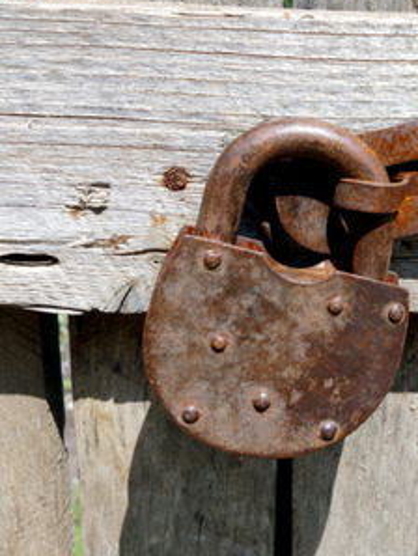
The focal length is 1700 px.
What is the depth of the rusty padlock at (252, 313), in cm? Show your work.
Endpoints: (275, 121), (275, 458)
Real size ≈ 11.4 cm
Size in pixels = 458 - 121 = 337 px
Depth = focal length * real size / size in pixels = 1700 * 11.4 / 337 = 57.5 cm
